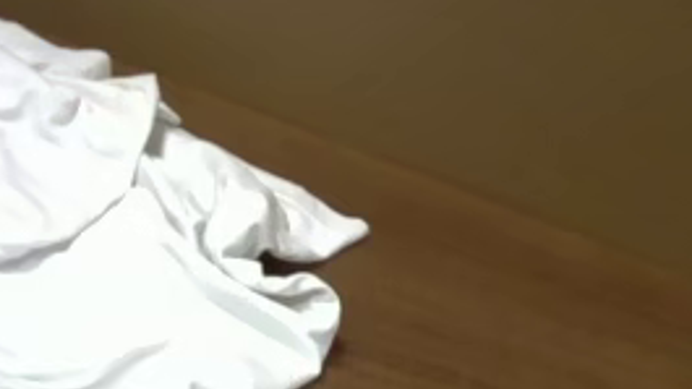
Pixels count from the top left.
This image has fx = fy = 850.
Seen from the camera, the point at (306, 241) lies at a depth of 19 in.
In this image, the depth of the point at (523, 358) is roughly 18 in.
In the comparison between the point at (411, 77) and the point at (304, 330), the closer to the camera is the point at (304, 330).
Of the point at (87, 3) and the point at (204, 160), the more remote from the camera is the point at (87, 3).
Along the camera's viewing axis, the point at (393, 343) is 17 in out.
